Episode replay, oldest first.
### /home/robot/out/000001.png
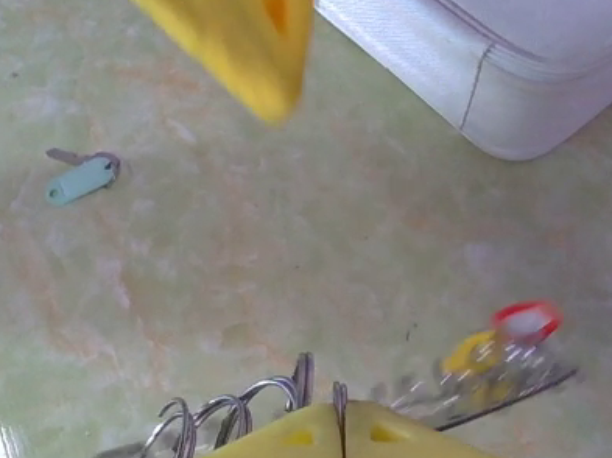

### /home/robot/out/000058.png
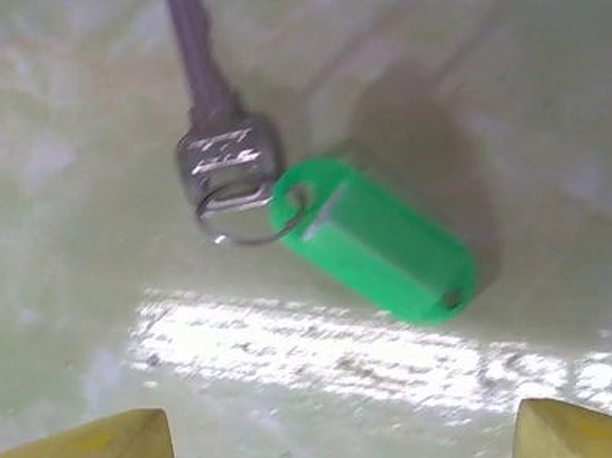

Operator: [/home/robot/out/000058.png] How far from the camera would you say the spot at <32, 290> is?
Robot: 16.4 centimetres
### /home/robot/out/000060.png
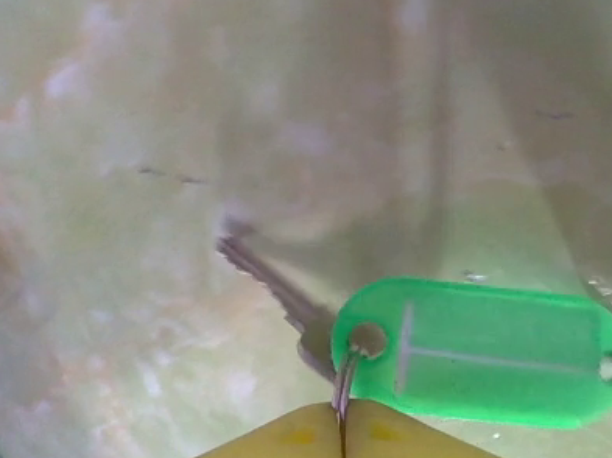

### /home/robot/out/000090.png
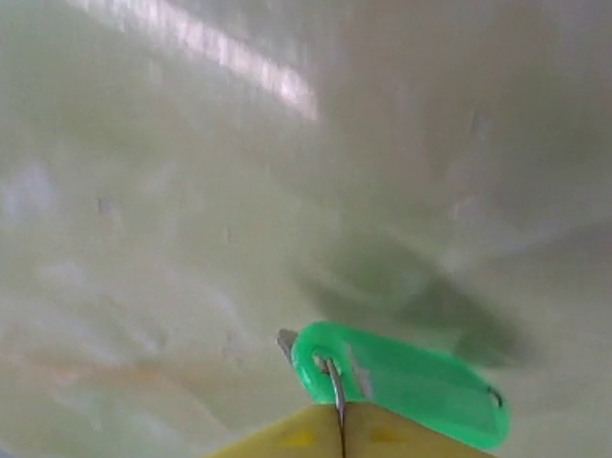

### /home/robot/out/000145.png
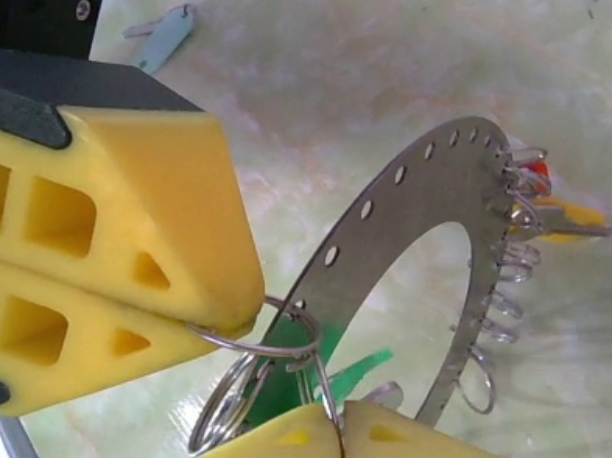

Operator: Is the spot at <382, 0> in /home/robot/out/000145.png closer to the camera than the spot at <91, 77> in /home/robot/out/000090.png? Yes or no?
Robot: No
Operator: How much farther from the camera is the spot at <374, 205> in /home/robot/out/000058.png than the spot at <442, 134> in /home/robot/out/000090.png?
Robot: 3.1 centimetres
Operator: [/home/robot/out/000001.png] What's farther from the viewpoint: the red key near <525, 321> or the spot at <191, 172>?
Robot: The spot at <191, 172>
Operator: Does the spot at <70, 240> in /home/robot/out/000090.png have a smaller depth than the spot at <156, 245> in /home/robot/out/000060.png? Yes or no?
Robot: Yes
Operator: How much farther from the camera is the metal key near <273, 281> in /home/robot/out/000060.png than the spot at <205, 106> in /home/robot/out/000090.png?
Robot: 3.4 centimetres
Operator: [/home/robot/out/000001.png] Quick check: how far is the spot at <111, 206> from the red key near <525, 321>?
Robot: 27.3 centimetres
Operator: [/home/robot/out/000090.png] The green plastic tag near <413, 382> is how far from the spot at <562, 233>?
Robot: 4.3 centimetres
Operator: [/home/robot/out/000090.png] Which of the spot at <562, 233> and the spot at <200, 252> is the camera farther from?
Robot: The spot at <200, 252>
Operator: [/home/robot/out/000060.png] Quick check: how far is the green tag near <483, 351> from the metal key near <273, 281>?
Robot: 5.2 centimetres
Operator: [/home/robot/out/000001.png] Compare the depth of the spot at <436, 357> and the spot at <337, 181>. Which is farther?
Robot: The spot at <337, 181>
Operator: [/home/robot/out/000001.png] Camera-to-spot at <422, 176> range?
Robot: 40.5 centimetres
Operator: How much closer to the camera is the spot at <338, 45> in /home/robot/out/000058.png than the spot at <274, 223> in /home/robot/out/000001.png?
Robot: 26.7 centimetres
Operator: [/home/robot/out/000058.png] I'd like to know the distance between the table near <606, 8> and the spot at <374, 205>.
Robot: 6.0 centimetres
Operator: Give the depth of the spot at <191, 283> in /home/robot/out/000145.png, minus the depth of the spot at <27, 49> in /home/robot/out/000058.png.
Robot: -6.1 centimetres
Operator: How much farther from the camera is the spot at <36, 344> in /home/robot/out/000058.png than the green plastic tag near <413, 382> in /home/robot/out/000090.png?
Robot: 4.2 centimetres
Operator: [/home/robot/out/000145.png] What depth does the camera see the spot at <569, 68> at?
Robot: 26.0 centimetres
